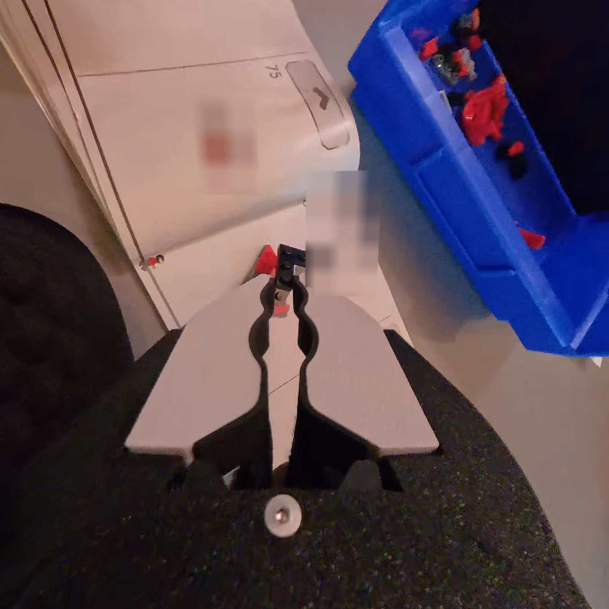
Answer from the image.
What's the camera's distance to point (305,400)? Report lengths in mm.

Approximately 74 mm.

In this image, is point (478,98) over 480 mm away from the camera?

No.

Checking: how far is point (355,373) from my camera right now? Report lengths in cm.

Approximately 8.0 cm.

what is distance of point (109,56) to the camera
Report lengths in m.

Approximately 0.135 m.

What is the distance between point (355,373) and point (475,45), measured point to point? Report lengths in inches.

Approximately 10.7 in.

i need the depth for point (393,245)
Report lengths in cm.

Approximately 20.5 cm.

